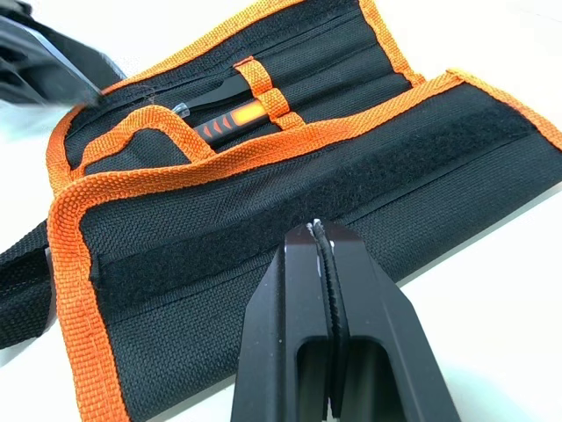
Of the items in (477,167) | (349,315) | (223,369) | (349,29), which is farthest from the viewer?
(349,29)

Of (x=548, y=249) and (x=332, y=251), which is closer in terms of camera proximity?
(x=332, y=251)

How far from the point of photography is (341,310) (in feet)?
0.205

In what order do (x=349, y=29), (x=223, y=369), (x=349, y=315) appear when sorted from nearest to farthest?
(x=349, y=315), (x=223, y=369), (x=349, y=29)

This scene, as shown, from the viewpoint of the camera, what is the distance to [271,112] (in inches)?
5.42

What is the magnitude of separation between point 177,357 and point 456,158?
0.356 feet

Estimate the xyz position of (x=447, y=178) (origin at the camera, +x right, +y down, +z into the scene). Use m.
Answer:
(0.056, -0.010, 0.116)

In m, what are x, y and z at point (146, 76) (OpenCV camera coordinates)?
(-0.061, -0.059, 0.152)

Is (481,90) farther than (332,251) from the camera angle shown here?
Yes

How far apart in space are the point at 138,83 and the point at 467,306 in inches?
6.02

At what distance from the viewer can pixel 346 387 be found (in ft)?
0.206

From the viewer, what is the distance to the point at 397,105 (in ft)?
0.443

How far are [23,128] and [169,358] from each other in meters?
0.122

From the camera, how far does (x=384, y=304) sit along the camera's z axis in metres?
0.064

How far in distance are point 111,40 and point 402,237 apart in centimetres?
18.0

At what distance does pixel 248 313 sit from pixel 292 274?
1.1cm

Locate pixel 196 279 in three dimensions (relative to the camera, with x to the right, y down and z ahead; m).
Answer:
(-0.025, 0.020, 0.098)

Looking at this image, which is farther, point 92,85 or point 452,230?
point 92,85

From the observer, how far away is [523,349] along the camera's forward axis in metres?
0.096

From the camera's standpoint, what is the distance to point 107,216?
0.102 meters

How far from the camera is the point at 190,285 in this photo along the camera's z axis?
9.7 cm

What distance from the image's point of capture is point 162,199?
109 mm
